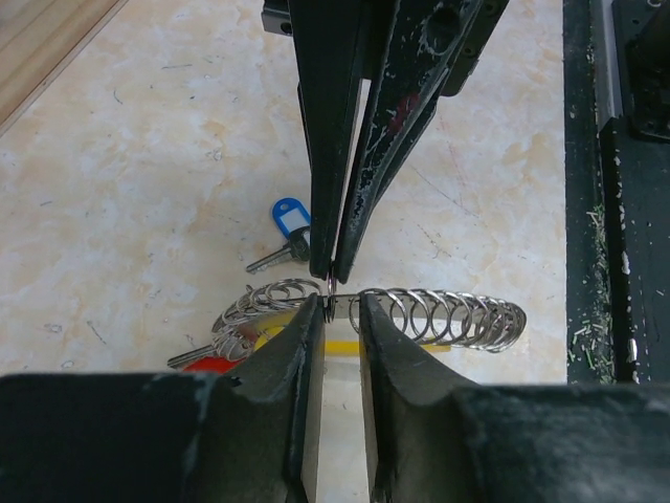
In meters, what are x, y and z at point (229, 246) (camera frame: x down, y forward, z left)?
(-0.004, 0.272, 0.074)

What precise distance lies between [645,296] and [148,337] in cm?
32.6

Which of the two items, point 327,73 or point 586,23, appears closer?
point 327,73

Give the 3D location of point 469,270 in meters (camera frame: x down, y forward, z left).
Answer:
(0.013, 0.278, -0.088)

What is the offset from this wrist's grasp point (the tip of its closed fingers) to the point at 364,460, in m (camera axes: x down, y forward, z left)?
(0.095, 0.073, -0.012)

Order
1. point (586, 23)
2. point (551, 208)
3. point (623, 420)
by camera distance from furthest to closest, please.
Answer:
point (586, 23), point (551, 208), point (623, 420)

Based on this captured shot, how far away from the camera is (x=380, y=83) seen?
99 millimetres

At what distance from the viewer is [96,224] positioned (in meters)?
0.271

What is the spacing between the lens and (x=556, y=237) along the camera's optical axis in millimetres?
296

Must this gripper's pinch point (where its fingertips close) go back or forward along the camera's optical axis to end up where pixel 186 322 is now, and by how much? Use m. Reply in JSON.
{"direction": "forward", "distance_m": 0.098}

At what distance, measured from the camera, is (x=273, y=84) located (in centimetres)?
33.9

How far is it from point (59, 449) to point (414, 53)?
96mm

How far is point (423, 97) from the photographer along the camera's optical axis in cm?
10.1

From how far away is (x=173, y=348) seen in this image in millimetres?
240

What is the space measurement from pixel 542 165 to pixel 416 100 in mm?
267

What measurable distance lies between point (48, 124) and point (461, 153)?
316 millimetres

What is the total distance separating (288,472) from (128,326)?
0.703ft

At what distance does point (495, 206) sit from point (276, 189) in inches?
6.36

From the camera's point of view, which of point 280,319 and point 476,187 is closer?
point 280,319

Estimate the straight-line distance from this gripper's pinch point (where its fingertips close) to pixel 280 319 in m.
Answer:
0.029

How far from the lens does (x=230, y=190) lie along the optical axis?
0.291 metres

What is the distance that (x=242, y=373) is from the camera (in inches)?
3.10

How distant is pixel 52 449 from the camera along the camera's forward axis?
0.101ft

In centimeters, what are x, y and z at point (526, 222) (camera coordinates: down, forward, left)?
(-2.2, 29.9, -13.6)

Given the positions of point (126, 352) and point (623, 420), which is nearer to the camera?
point (623, 420)

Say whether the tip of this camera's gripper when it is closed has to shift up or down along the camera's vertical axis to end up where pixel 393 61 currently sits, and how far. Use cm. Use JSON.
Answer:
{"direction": "up", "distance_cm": 6.4}

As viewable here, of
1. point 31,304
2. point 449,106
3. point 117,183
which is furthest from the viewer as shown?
point 449,106
